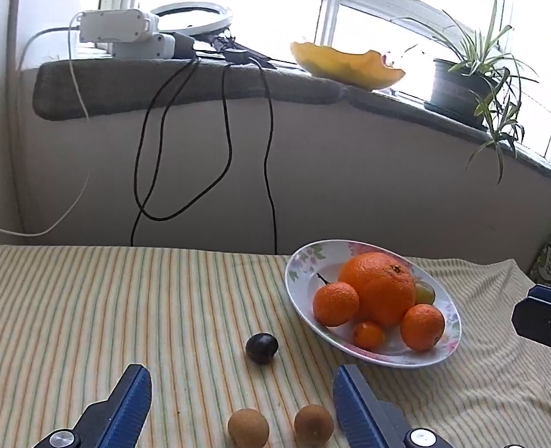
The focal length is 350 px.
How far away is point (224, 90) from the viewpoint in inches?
16.86

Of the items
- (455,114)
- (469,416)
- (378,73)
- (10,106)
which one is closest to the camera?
(469,416)

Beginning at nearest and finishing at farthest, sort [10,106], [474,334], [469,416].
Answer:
1. [469,416]
2. [474,334]
3. [10,106]

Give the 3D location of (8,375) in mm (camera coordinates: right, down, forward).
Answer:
(-192, 102, 175)

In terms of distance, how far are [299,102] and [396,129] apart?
16.6 cm

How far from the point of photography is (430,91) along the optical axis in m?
0.643

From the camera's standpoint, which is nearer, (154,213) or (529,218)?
(154,213)

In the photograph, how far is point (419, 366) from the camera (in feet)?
0.747

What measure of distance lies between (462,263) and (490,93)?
29.8cm

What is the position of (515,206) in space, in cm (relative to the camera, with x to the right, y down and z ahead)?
(55.6, -6.5, 66.3)

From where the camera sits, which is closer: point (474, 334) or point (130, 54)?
point (474, 334)

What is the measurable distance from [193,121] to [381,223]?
14.06 inches

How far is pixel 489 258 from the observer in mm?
721

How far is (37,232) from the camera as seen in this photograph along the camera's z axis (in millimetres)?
444

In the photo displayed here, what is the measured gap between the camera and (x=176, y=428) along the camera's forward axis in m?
0.184

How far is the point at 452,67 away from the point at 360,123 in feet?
0.767

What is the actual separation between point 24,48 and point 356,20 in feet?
3.791

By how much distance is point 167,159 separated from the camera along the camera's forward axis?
0.448 m

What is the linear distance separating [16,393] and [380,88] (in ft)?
1.951

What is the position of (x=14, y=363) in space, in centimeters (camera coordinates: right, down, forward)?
(-19.3, 9.6, 18.7)

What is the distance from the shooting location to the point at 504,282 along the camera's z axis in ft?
1.448

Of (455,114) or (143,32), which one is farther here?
(455,114)

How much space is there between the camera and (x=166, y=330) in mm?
256
